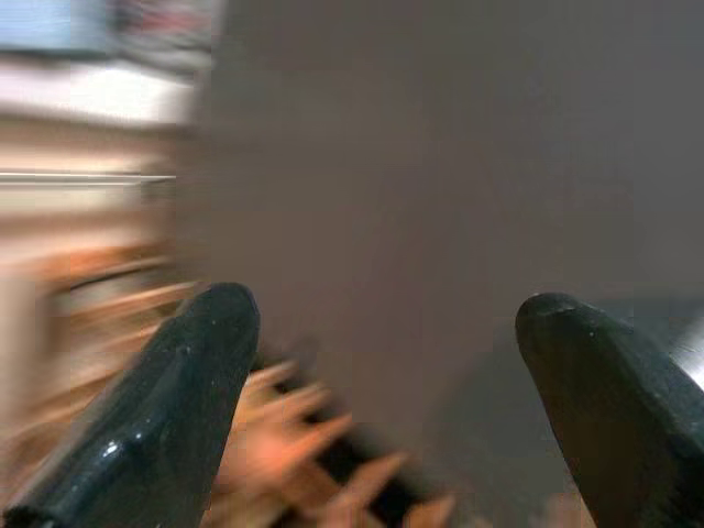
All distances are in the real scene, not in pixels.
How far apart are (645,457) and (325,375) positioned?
0.317 metres

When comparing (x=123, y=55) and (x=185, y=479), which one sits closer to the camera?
(x=185, y=479)

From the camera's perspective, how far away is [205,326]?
0.075 m

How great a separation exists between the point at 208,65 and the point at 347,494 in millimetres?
358

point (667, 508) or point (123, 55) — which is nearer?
point (667, 508)

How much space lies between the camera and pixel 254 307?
0.319 feet

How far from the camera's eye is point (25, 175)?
37.2 centimetres

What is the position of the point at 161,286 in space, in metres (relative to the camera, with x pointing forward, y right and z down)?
(0.452, -0.197, 0.024)

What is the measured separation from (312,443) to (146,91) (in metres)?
0.339

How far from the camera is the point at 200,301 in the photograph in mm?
88

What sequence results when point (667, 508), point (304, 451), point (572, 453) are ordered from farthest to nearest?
point (304, 451) → point (572, 453) → point (667, 508)

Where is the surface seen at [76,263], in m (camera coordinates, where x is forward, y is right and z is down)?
(0.433, -0.271, 0.001)

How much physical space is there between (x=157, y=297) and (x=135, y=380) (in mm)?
404

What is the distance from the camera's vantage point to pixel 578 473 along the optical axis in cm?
8.0

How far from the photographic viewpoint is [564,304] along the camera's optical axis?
8.9 centimetres

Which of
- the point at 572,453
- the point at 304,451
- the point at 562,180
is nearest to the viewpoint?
the point at 572,453

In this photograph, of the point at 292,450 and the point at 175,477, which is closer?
the point at 175,477

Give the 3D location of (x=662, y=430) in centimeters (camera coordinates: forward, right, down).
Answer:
(5.9, 4.0, 2.2)

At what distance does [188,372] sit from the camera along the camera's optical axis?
0.216ft

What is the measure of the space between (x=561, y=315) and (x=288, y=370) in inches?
12.65

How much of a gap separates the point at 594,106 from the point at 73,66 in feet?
1.255

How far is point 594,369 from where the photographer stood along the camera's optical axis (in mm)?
73

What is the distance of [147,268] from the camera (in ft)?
1.506
